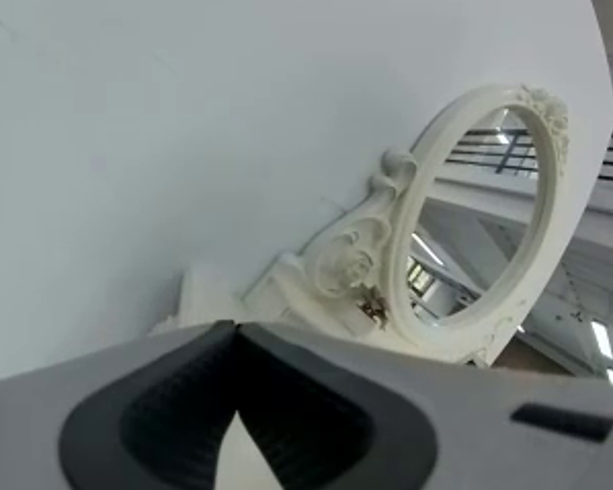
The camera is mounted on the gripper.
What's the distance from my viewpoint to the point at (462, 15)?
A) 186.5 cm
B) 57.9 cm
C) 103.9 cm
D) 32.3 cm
B)
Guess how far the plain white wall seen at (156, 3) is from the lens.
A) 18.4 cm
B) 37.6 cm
B)
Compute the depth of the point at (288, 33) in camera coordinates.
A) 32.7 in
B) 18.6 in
B)
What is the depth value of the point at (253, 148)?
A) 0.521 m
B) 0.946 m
A)
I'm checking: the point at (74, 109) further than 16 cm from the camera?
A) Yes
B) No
A)
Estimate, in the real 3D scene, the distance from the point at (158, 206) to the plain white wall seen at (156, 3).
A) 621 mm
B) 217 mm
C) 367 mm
C)
